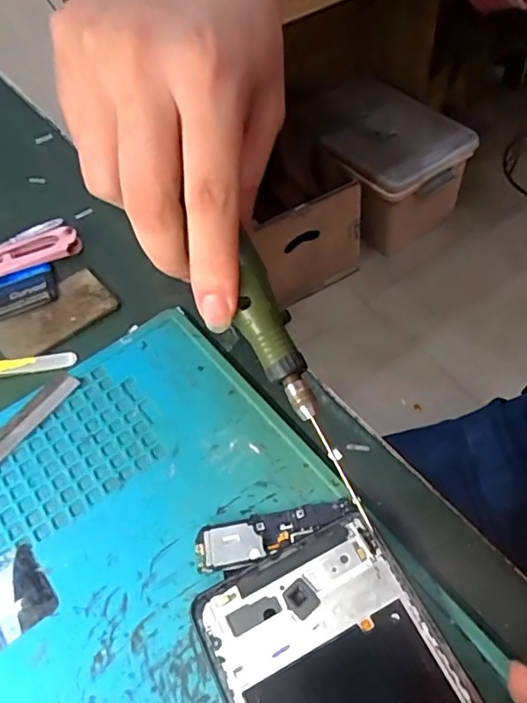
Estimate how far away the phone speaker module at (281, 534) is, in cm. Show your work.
Edges: (195, 549), (354, 510)
Real size ~ 6.5 cm
Size in the image = sqrt((354 - 195)**2 + (549 - 510)**2) = 164 px
Focal length ~ 550 px
Depth = focal length * real size / size in the image = 550 * 6.5 / 164 = 21.8 cm
